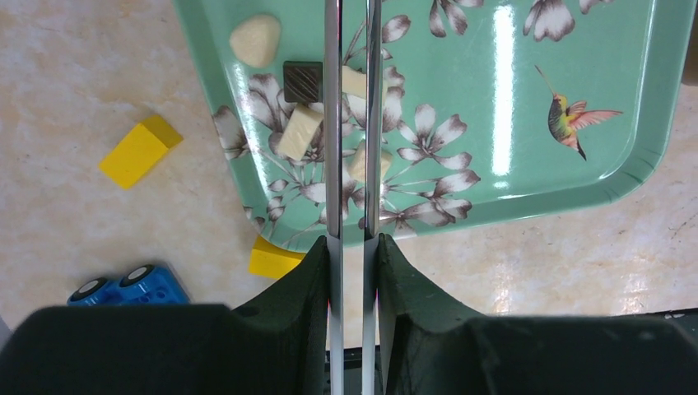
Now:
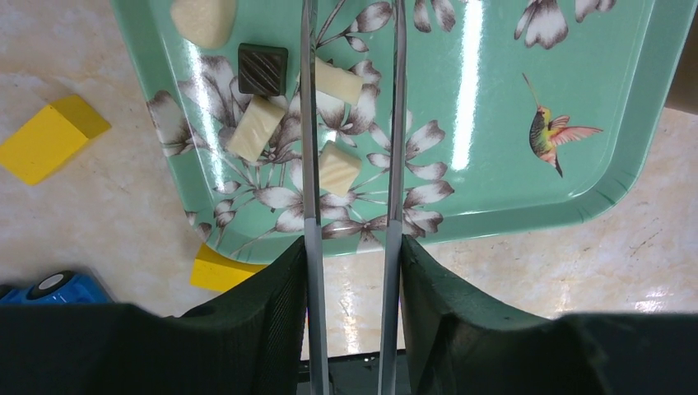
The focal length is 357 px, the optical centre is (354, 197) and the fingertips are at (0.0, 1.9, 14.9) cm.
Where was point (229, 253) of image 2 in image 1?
[280, 243]
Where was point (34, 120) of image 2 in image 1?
[127, 137]
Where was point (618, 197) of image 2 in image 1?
[645, 176]
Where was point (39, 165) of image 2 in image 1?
[132, 173]
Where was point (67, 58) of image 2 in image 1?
[151, 86]
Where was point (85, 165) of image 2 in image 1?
[163, 173]
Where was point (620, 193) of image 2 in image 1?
[646, 172]
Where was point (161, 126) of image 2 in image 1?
[223, 134]
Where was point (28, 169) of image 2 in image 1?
[123, 176]
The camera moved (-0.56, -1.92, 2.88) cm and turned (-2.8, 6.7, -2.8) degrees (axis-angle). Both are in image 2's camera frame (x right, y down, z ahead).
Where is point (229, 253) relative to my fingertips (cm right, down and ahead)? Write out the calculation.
Same point in image 1: (280, 243)
Lens distortion: small
With the camera's turn undone = (280, 243) rotated by (2.8, -6.7, 2.8) degrees = (234, 222)
Disparity in y = 222 - 253 = -31 px
Pixels from centre = 222 - 197 = 25 px
Depth = (focal length * move down - pixels from centre * move ahead) / disparity = (357 * (-1.92) - 25 * 2.88) / (-31) = (-685.44 - 72) / (-31) = -757.44 / (-31) = 24.4 cm
Right of the camera = (x - centre x) * depth / focal length = (229 - 354) * 24.4 / 357 = -8.5 cm
Down from the camera = (y - centre y) * depth / focal length = (253 - 197) * 24.4 / 357 = 3.8 cm
Offset = (right, down, depth) - fingertips = (-8.5, 3.8, 24.4) - (0.0, 1.9, 14.9) = (-8.5, 1.9, 9.5) cm
Would the fingertips close on that exact spot? no
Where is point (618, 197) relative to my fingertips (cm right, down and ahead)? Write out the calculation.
Same point in image 1: (645, 176)
Lens distortion: small
With the camera's turn undone = (645, 176) rotated by (2.8, -6.7, 2.8) degrees = (583, 173)
Disparity in x = 583 - 618 = -35 px
Pixels from centre = 583 - 354 = 229 px
Depth = (focal length * move right - pixels from centre * move ahead) / disparity = (357 * (-0.56) - 229 * 2.88) / (-35) = (-199.92 - 659.52) / (-35) = -859.44 / (-35) = 24.6 cm
Right of the camera: about 18.4 cm
Down from the camera: about 0.0 cm
Offset = (right, down, depth) - fingertips = (18.4, 0.0, 24.6) - (0.0, 1.9, 14.9) = (18.4, -1.9, 9.7) cm
Would the fingertips close on that exact spot? no
